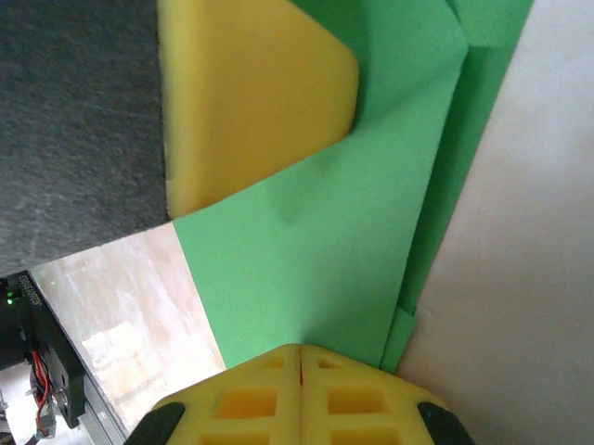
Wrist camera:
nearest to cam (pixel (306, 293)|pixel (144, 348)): Pixel (306, 293)
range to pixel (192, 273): 12.6 cm
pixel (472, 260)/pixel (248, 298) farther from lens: Pixel (248, 298)
